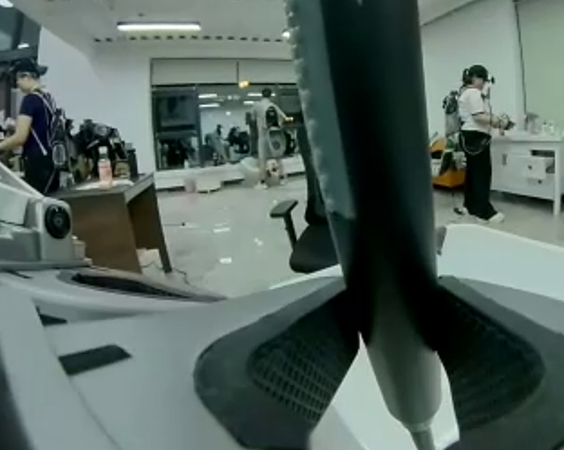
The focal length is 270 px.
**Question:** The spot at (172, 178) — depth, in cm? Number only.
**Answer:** 563.0

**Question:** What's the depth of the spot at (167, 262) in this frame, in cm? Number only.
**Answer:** 233.0

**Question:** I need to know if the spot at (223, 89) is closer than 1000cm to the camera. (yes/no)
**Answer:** yes

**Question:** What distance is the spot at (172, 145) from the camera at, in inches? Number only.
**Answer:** 214.2

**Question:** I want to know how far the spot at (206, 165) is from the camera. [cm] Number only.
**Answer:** 561.5

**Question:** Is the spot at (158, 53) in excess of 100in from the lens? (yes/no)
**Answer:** yes

